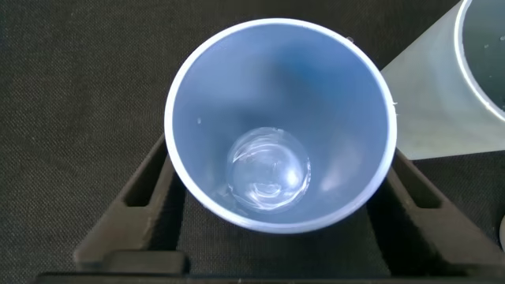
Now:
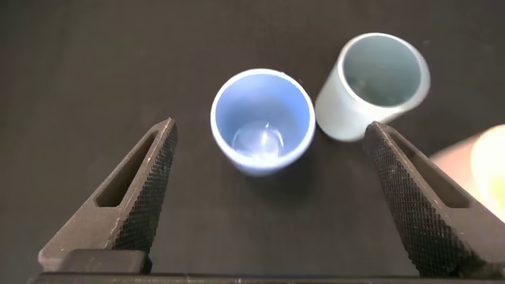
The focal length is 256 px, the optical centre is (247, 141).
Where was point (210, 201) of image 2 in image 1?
[193, 252]
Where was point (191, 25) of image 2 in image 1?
out of view
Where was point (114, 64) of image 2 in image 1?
[41, 27]
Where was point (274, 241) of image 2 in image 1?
out of view
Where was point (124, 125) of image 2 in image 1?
[58, 128]
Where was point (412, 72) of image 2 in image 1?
out of view
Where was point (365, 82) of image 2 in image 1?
hidden
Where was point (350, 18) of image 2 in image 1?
out of view
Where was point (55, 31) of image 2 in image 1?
out of view
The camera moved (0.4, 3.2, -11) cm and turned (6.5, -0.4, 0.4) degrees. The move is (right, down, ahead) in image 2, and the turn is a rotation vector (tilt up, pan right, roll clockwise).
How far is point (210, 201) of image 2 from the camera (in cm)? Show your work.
In image 1: (193, 252)
Lens distortion: small
Without the rotation = (193, 252) rotated by (-6.5, 0.4, -0.4) degrees = (193, 289)
Disparity in y = 289 - 201 = 88 px
Pixels from centre = 289 - 141 = 148 px
Depth = (focal length * move down - pixels from centre * move ahead) / disparity = (256 * 3.2 - 148 * (-11)) / 88 = (819.2 - (-1628)) / 88 = 2447.2 / 88 = 27.8 cm
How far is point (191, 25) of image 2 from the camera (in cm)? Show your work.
In image 1: out of view, so can't triangulate
Depth by eye: about 34.8 cm
